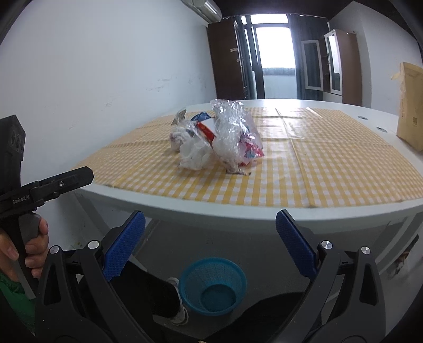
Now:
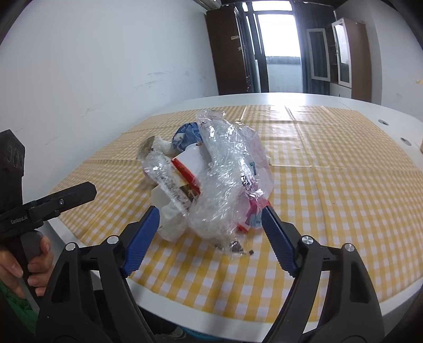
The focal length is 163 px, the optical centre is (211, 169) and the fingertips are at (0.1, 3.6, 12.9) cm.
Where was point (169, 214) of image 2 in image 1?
[199, 146]
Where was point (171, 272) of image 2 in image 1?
[197, 187]
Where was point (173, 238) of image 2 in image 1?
[198, 167]
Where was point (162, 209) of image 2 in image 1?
[194, 144]
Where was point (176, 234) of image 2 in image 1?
[201, 163]
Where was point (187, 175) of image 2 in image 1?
[207, 132]
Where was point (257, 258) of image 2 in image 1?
[254, 176]
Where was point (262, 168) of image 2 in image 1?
[254, 133]
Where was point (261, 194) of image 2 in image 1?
[253, 142]
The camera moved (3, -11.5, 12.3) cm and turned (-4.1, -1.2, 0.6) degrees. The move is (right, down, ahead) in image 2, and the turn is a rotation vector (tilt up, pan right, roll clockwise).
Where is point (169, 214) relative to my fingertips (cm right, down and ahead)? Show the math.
Match in image 1: (199, 146)
Lens distortion: small
With the camera's turn undone = (199, 146) rotated by (4.1, 1.2, -0.6) degrees = (202, 134)
Shift in y = 134 - 214 = -80 px
Pixels from centre = 134 - 169 = -35 px
Depth = (focal length * move down - pixels from centre * move ahead) / shift = (163 * (-11.5) - (-35) * 12.3) / (-80) = (-1874.5 - (-430.5)) / (-80) = -1444 / (-80) = 18.1 cm
Right of the camera ≈ -5.0 cm
Down from the camera ≈ 5.3 cm
Offset = (right, down, depth) - fingertips = (-5.0, 5.3, 18.1) - (0.1, 3.6, 12.9) = (-5.1, 1.7, 5.2) cm
Between the fingers? no
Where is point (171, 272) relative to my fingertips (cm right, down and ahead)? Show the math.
Match in image 1: (197, 187)
Lens distortion: too large to triangulate
Depth ≈ 16.5 cm
Right of the camera ≈ -4.9 cm
Down from the camera ≈ 12.7 cm
Offset = (right, down, depth) - fingertips = (-4.9, 12.7, 16.5) - (0.1, 3.6, 12.9) = (-5.0, 9.1, 3.6) cm
Between the fingers? no
